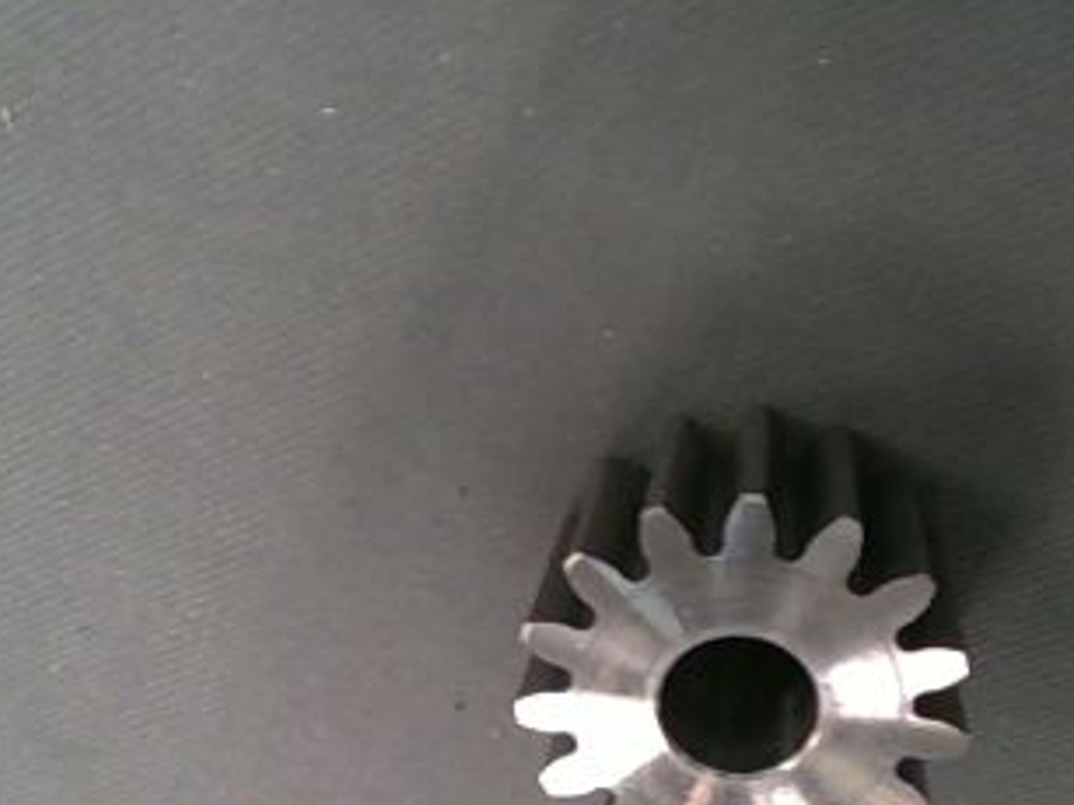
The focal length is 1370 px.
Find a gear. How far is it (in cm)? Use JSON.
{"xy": [743, 705], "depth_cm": 13.0}
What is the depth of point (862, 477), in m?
0.14
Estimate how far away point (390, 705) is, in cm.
15.6
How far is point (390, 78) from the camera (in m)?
0.13
